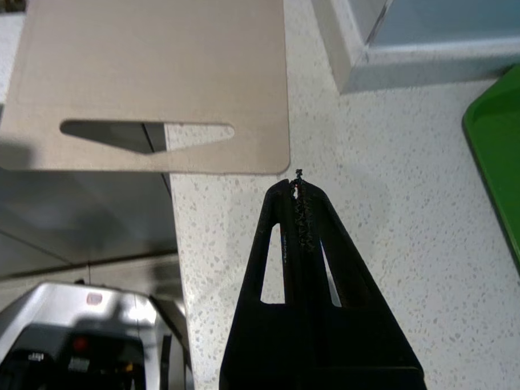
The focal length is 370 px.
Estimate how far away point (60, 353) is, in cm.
76.7
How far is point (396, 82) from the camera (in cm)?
35.6
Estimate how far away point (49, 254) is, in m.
0.842
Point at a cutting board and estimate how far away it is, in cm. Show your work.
Pixel: (150, 79)
Opposite edges: (9, 86), (286, 86)
Span in the image = 286 - 9 = 277 px
Actual span ≈ 24.8 cm
Depth = focal length · actual span / span in the image = 370 · 24.8 / 277 = 33.1 cm
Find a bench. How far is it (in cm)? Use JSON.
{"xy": [384, 238], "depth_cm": 30.7}
